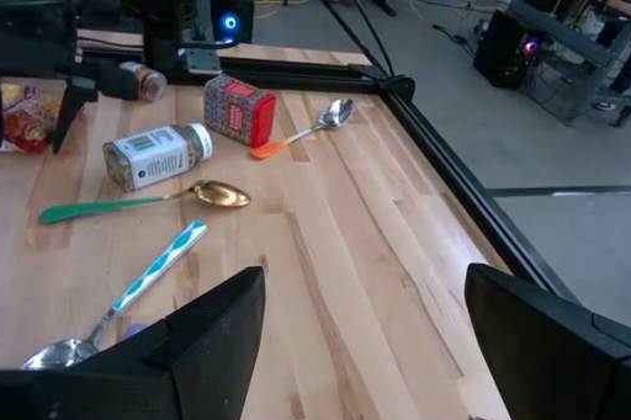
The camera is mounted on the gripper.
[INFO] the small bottle at (150, 155) side-to-side offset relative to the gripper: 21 cm to the left
[INFO] end effector advance needed to reach the small bottle at (150, 155): 32 cm
